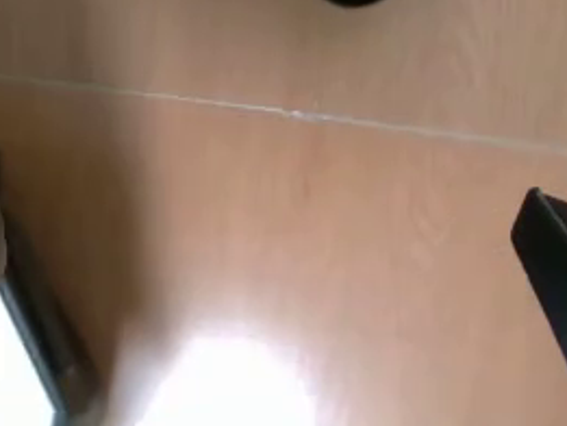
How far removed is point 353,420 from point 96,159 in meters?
0.374

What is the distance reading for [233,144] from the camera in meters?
0.707

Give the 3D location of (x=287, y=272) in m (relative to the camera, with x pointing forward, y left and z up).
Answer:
(0.721, -0.003, -0.061)

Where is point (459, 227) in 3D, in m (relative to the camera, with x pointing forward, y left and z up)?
(0.712, -0.169, -0.015)

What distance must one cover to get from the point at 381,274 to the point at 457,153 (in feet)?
0.453

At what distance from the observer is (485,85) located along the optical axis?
694 mm

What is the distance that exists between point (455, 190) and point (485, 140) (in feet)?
0.178

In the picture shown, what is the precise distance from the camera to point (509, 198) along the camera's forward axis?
0.707 meters

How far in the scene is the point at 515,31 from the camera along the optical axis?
2.251 ft

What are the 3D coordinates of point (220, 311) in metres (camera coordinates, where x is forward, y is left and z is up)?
(0.726, 0.066, -0.102)

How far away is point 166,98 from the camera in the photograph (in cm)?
70.3

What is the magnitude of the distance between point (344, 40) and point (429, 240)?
21.0cm

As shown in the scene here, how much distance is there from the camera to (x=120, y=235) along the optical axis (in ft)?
2.370

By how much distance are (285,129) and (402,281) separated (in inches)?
7.52

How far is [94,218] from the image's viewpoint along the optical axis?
28.40 inches

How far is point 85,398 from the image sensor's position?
28.33 inches

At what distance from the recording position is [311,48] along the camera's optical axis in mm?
693

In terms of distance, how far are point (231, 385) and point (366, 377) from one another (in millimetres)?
139
